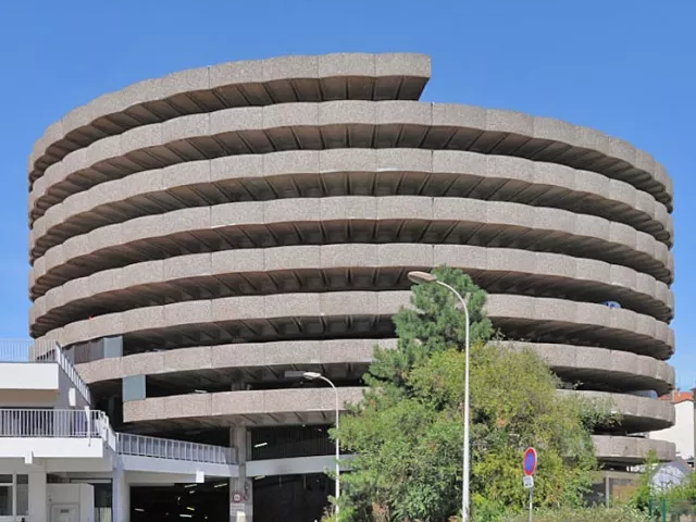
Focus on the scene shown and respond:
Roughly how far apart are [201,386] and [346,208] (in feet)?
50.4

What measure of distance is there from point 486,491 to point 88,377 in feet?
110

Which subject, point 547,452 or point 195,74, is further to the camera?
point 195,74

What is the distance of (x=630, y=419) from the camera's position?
210 feet

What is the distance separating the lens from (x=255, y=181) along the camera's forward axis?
57.8 m

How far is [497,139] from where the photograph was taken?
195 feet

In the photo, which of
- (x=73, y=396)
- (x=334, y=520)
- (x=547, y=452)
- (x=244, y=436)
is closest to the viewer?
(x=547, y=452)

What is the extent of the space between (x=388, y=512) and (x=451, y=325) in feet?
23.8

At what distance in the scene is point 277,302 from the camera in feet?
185

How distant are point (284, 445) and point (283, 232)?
12.5 metres

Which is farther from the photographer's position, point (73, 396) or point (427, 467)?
point (73, 396)

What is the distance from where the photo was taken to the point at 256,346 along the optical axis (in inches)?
2226

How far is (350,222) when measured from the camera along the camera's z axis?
57.0 metres

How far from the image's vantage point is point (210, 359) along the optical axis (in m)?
57.0

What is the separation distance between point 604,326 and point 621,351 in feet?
9.47

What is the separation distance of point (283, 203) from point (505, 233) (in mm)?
12031

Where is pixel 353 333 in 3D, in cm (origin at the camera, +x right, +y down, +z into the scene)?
(32, 391, 6025)

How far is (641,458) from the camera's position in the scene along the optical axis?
62562mm

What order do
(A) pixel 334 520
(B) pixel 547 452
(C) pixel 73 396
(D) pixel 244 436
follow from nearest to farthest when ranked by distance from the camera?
(B) pixel 547 452 < (A) pixel 334 520 < (C) pixel 73 396 < (D) pixel 244 436

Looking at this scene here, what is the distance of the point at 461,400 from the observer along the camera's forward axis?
35.8m

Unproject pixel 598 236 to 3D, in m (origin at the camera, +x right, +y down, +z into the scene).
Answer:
(13.62, -1.33, 60.59)

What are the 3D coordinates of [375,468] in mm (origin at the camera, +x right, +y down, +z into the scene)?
(920, 6872, 37000)

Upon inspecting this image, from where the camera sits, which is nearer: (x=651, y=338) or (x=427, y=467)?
(x=427, y=467)
